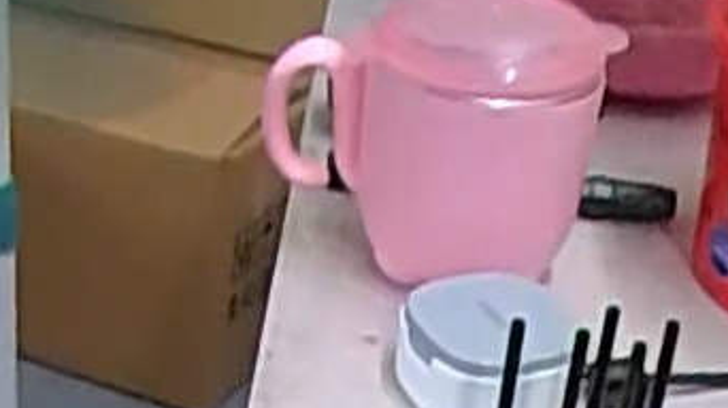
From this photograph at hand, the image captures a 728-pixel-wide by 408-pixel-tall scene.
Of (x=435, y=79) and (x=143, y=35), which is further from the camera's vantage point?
(x=143, y=35)

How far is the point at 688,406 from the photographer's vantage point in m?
0.507

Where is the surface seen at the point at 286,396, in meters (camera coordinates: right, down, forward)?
(-0.024, 0.059, 0.498)

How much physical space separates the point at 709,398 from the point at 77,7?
4.170 feet

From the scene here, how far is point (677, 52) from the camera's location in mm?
657

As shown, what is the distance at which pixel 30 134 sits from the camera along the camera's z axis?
1.586 metres

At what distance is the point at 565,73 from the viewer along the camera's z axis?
49.6 cm

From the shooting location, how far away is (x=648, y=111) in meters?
0.686

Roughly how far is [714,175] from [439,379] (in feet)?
0.428

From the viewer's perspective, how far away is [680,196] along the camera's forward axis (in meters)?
0.599

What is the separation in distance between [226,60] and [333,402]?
124.6cm

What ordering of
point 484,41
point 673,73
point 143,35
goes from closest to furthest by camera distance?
1. point 484,41
2. point 673,73
3. point 143,35

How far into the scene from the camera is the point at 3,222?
1.168 metres

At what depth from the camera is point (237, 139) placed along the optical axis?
4.837 feet

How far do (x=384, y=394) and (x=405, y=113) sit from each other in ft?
0.317

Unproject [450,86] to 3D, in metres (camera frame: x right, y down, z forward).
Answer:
(0.027, -0.038, 0.512)

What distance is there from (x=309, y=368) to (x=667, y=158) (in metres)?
0.181

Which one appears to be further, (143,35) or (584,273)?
(143,35)

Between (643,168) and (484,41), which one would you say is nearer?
(484,41)

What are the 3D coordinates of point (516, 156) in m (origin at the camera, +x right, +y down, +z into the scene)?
(0.051, -0.016, 0.537)

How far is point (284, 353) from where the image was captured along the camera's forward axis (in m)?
0.534

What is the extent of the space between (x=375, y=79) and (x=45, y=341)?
127.1 centimetres

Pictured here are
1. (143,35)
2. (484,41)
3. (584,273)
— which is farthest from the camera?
(143,35)
